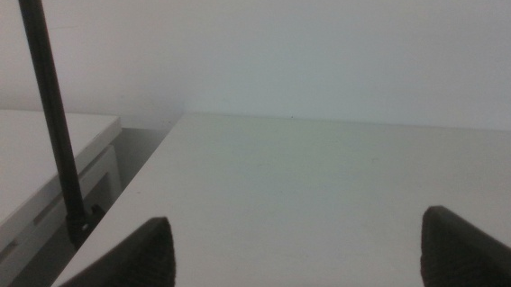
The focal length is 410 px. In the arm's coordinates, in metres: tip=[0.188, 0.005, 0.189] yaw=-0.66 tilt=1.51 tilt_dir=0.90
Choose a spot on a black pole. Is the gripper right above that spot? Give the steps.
Black pole: at (50, 109)
Where the gripper would land: below the picture
Gap right in the picture ≈ -0.247 m
Gap up in the picture ≈ 0.308 m
Picture right, in the arm's axes = (cos(yaw), sin(yaw)) = (cos(-0.66), sin(-0.66)) = (0.790, -0.613)
Picture up, in the arm's axes = (-sin(yaw), cos(yaw)) = (0.613, 0.790)
Move = gap right × picture right + gap up × picture up = -0.247 × (0.790, -0.613) + 0.308 × (0.613, 0.790) = (-0.006, 0.395) m
New position = tip + move = (0.188, 0.005) + (-0.006, 0.395) = (0.182, 0.400) m
Distance to move = √((-0.006)² + 0.395²) = 0.395 m
Lined up (within 0.02 m)? 0.395 ≥ 0.02, so no
